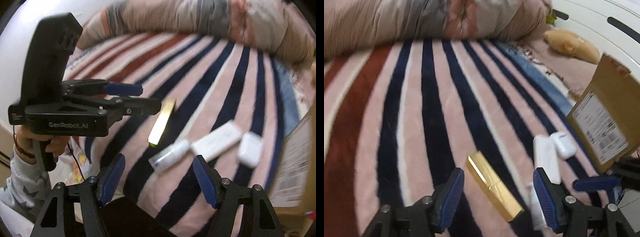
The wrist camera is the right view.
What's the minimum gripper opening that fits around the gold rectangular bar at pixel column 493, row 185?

I'd put it at 2.4 centimeters.

